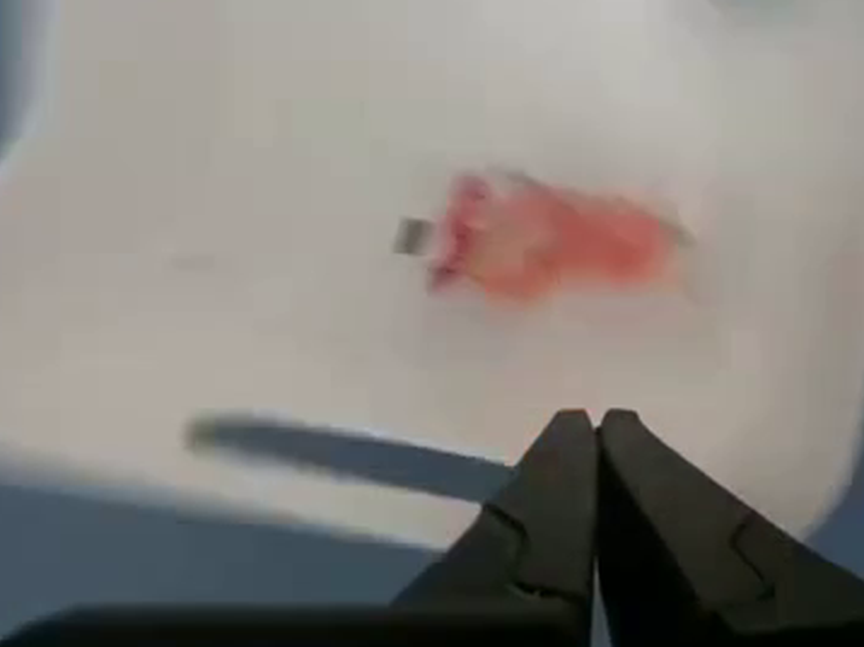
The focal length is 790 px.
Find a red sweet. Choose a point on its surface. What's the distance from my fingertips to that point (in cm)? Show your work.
Where the fingertips would meet: at (605, 444), depth ≈ 10.9 cm
Red sweet: at (536, 237), depth ≈ 17.9 cm
Forward = object depth - fingertip depth = 17.9 - 10.9 = 7.0 cm
Right of the fingertips ≈ -0.9 cm
Down from the fingertips ≈ -3.5 cm
Total distance = √(forward² + right² + down²) = √(7.0² + (-0.9)² + (-3.5)²) = 7.9 cm
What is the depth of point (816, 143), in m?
0.174
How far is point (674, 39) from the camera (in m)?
0.178
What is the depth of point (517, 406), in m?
0.178
